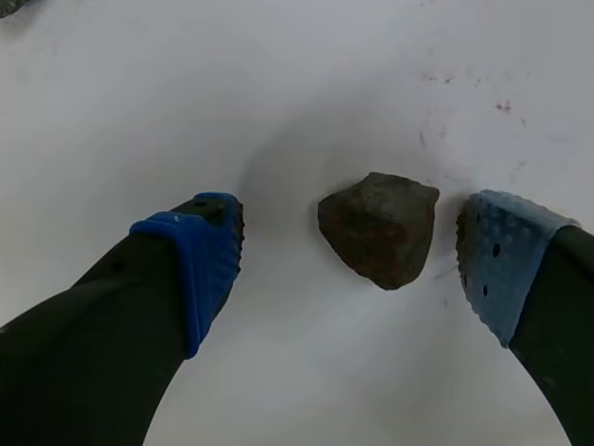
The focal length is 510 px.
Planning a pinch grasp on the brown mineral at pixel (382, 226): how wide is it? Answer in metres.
0.024 metres.
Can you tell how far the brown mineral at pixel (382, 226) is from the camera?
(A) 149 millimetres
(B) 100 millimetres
B
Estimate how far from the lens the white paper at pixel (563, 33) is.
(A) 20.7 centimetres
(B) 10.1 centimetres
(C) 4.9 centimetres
B
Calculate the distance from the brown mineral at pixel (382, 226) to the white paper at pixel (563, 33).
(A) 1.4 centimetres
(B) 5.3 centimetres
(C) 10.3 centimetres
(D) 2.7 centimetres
B
